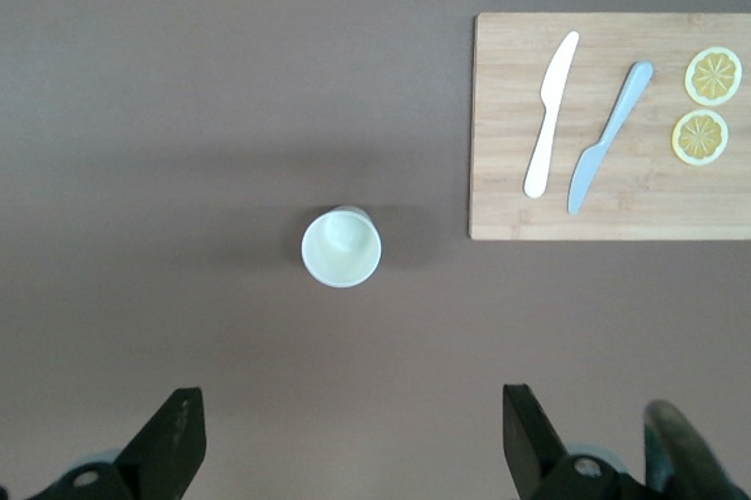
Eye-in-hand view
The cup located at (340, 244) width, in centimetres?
8.0 centimetres

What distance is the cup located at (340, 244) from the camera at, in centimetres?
56.2 centimetres

